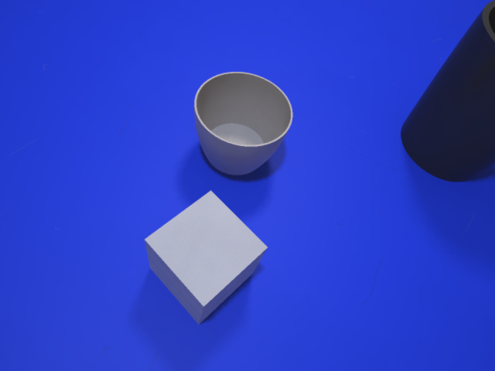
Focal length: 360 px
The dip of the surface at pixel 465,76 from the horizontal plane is 88°.
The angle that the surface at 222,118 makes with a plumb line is 18°.
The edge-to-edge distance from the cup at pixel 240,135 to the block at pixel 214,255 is 3 centimeters.
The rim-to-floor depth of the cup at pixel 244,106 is 4 centimeters.
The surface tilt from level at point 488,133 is 87°.
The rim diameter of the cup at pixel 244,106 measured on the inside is 6 centimeters.
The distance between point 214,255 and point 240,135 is 12 centimeters.
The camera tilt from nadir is 33°.
